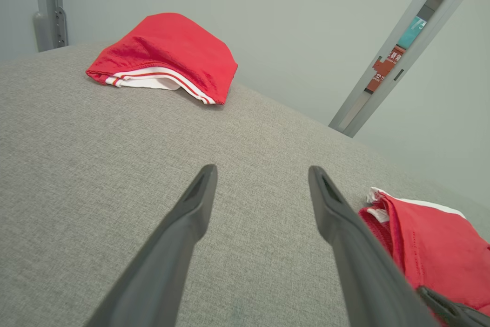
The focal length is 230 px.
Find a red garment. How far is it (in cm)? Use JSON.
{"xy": [168, 56], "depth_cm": 31.7}
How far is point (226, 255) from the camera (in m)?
0.189
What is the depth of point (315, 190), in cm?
9.3
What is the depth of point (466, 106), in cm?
64.9
